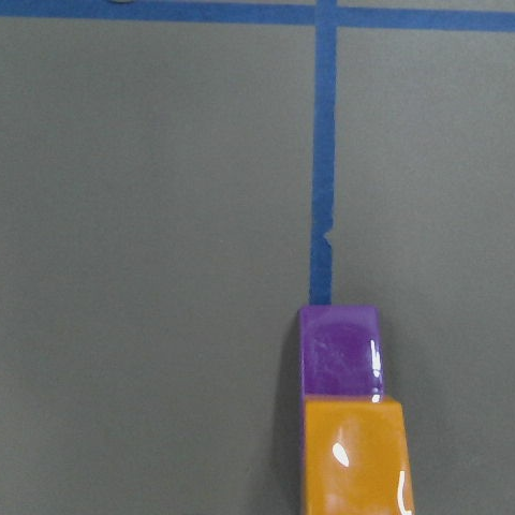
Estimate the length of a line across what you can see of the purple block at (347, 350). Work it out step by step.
Real size ≈ 3.0 cm
Edges: (302, 350), (380, 350)
Size in pixels = 380 - 302 = 78 px
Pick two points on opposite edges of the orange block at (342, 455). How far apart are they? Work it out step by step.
Real size ≈ 3.2 cm
Edges: (304, 455), (407, 455)
Size in pixels = 407 - 304 = 103 px
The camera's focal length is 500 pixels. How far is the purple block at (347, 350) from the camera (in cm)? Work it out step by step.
Distance = focal length × real size / size in pixels = 500 × 3.0 / 78 = 19.2 cm
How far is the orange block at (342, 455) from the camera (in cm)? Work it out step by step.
Distance = focal length × real size / size in pixels = 500 × 3.2 / 103 = 15.5 cm
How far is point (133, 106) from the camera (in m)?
0.22
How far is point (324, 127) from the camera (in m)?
0.23
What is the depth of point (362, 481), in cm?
14.8
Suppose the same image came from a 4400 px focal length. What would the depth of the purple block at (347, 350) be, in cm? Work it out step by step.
Distance = focal length × real size / size in pixels = 4400 × 3.0 / 78 = 169.2 cm
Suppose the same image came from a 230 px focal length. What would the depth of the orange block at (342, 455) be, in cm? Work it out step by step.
Distance = focal length × real size / size in pixels = 230 × 3.2 / 103 = 7.1 cm
